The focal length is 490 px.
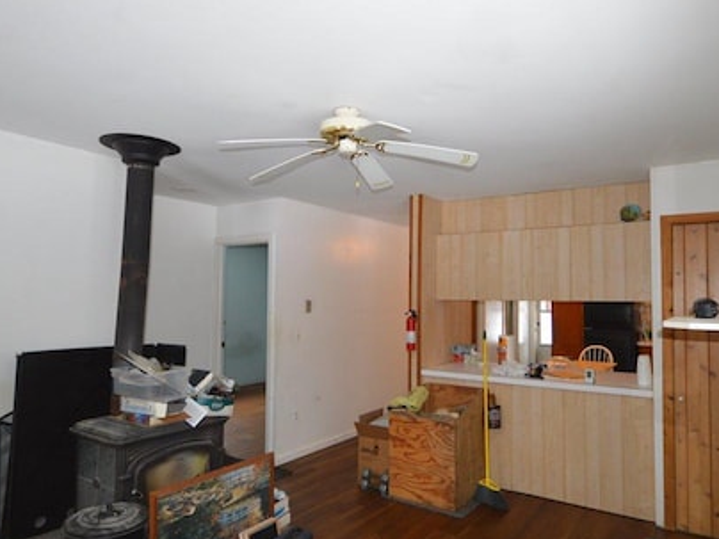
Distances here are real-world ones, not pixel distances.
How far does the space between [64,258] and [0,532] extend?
1.58 meters

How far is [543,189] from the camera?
394 centimetres

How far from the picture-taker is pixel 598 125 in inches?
98.8

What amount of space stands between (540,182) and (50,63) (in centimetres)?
314

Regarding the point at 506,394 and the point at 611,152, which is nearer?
the point at 611,152

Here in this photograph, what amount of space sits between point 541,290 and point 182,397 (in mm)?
2808

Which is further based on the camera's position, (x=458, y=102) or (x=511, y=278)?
(x=511, y=278)

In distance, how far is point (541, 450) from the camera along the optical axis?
3665 mm

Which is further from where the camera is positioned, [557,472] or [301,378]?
[301,378]

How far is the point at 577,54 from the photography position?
5.90 feet

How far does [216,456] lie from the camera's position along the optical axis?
294 cm

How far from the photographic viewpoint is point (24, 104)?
2460mm

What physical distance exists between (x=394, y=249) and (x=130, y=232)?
3589 mm

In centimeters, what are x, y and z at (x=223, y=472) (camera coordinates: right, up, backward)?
(-72, -109, -264)

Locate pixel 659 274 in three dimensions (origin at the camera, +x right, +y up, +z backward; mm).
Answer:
(2075, -38, -3244)

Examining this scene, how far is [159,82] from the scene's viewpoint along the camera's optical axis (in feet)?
7.06

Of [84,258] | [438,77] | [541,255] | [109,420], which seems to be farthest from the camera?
[541,255]

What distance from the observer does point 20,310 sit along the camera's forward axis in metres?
2.99

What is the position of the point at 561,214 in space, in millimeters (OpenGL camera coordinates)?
(1685, 456, -3945)

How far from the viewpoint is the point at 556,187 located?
3.87m

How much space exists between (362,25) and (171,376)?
6.95 feet

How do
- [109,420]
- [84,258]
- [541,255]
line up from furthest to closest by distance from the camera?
[541,255] → [84,258] → [109,420]

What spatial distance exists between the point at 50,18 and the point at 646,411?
12.8ft
